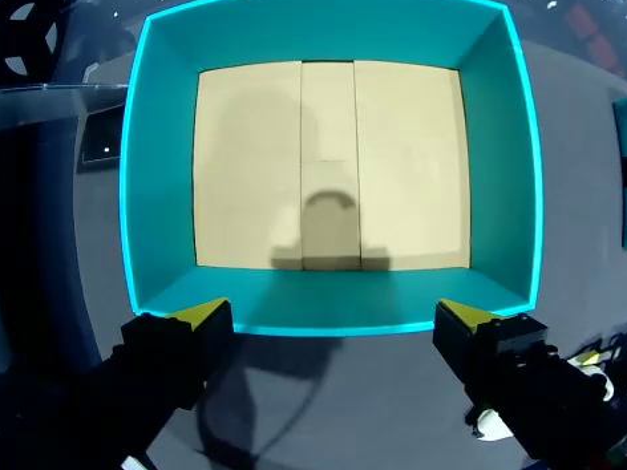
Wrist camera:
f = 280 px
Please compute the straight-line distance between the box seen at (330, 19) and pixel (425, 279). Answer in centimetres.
29.7 cm or so.
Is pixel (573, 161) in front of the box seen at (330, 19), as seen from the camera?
no
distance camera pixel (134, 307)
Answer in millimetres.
Somewhere near 222 mm.
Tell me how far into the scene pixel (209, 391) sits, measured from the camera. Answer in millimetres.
I'd estimate 388 mm.
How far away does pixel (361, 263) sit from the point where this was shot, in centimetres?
It's roughly 33.4 cm from the lens.
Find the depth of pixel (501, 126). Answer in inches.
I'd say 8.7 in.
